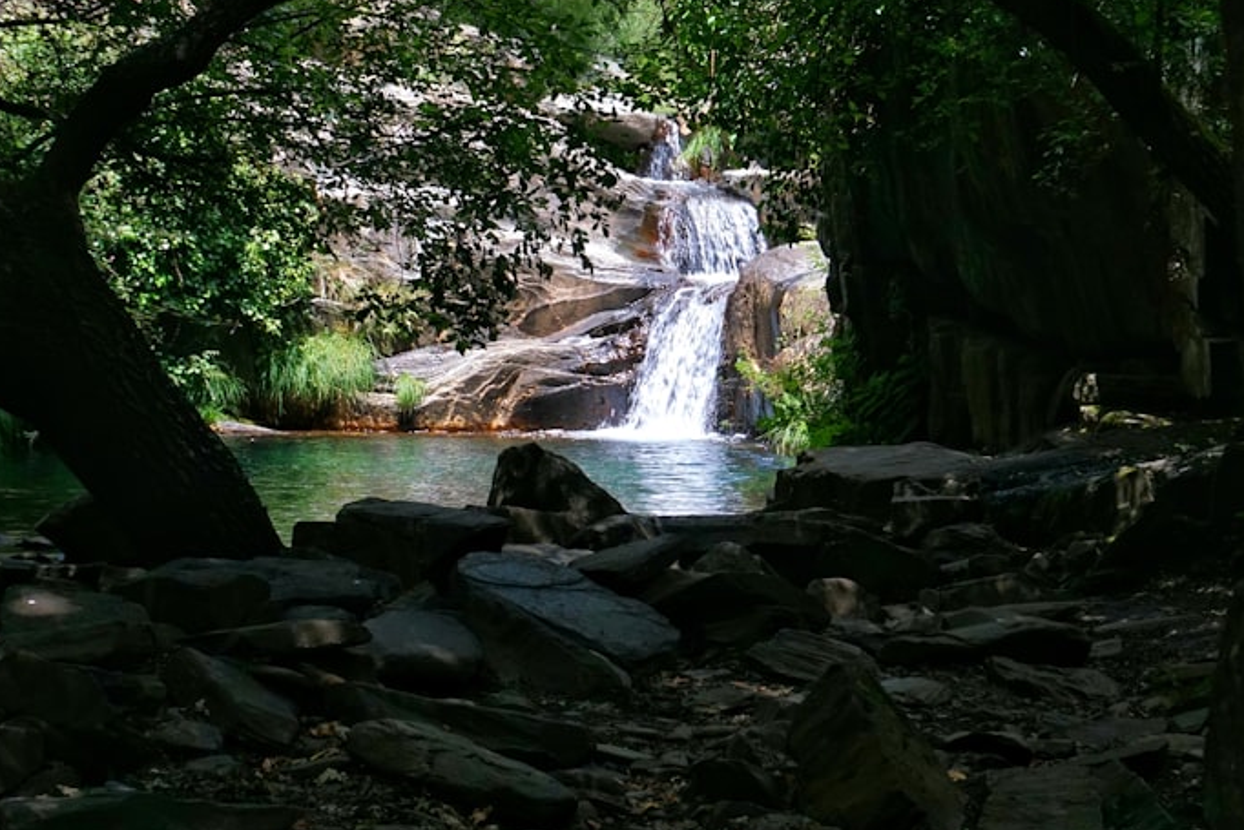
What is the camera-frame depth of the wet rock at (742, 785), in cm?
461.3
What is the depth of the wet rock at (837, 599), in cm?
782.4
